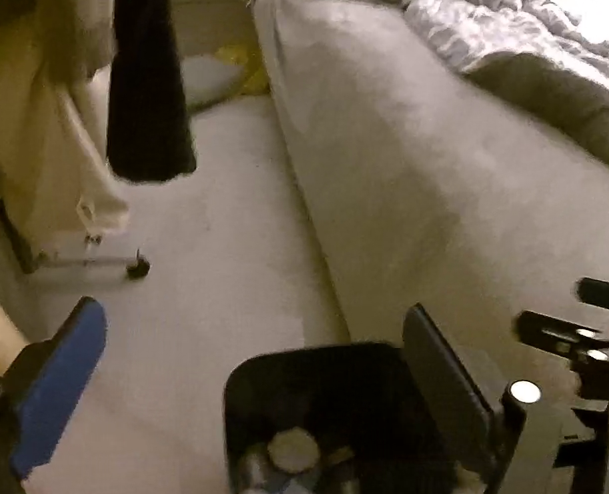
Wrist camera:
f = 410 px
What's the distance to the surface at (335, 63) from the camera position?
Estimated at 79.5 centimeters.
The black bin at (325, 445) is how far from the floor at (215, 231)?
Approximately 55.6 centimeters.
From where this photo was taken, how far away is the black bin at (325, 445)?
Roughly 59.3 centimeters.
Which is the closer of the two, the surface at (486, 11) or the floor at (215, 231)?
It looks like the floor at (215, 231) is nearer.
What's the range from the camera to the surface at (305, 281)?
Somewhere near 87.2 centimeters.
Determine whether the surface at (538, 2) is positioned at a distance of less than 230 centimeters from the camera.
Yes.
